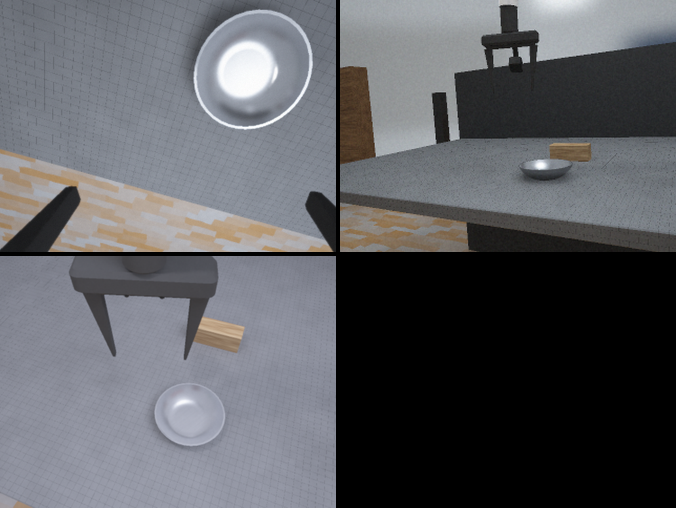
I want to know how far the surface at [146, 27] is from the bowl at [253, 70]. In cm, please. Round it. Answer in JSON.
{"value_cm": 14}
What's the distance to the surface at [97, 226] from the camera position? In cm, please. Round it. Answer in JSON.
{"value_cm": 146}
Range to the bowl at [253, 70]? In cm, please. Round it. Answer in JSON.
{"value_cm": 25}
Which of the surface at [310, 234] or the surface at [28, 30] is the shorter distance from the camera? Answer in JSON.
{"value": "surface at [28, 30]"}
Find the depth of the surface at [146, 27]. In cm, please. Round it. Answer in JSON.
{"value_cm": 25}
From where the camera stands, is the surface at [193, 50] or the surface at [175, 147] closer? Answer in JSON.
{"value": "surface at [193, 50]"}
